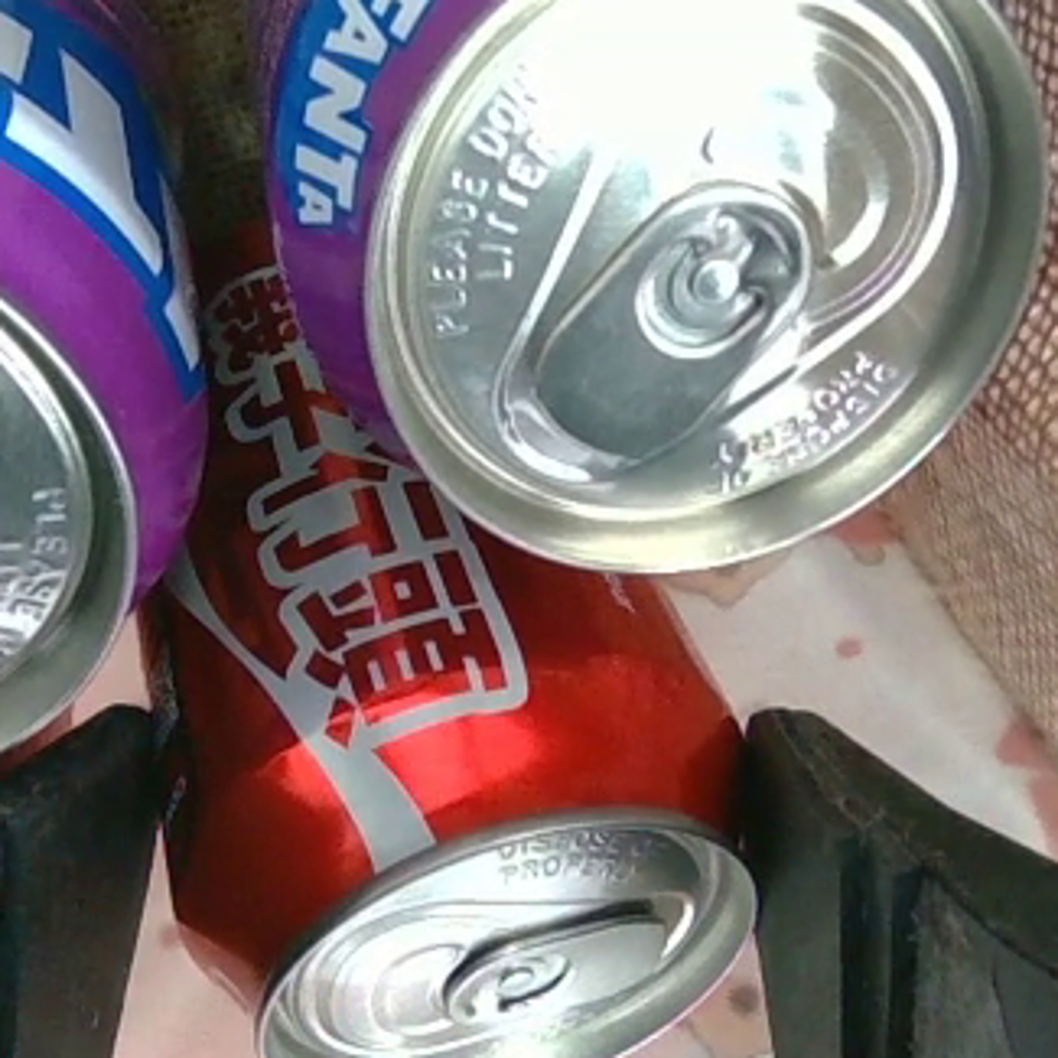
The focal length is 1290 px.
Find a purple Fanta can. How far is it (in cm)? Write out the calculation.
Pixel: (662, 164)
Endpoints: (271, 182), (1046, 182)
Apparent size = 1046 - 271 = 775 px
True size: about 5.9 cm
Distance = focal length * true size / apparent size = 1290 * 5.9 / 775 = 9.8 cm
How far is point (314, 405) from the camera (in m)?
0.133
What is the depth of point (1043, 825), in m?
0.147
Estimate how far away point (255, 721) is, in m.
0.115
